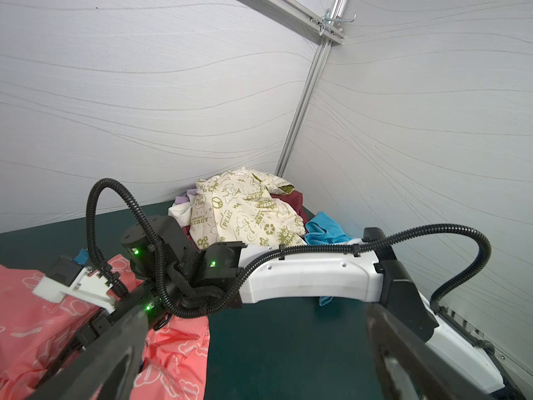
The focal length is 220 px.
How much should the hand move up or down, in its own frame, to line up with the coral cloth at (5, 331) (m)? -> It's 0.163 m down.
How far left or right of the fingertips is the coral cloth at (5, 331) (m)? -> It comes to 0.294 m to the left.
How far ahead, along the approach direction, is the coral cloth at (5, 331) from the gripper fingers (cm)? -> The coral cloth at (5, 331): 11.1 cm.
